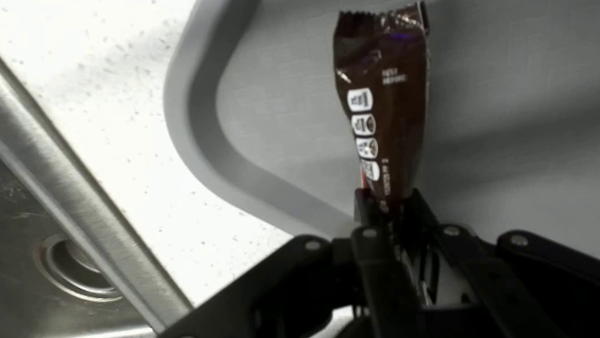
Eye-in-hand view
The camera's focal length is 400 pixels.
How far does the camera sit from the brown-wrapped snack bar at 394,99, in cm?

It's about 12.5cm away.

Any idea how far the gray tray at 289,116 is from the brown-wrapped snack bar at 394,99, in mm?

79mm or so.

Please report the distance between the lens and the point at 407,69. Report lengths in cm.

That's 12.1cm.

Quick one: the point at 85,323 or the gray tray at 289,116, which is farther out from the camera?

The more distant is the point at 85,323.

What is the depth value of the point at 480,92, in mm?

That's 180mm.

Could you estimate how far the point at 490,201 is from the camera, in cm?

Roughly 21.3cm from the viewpoint.

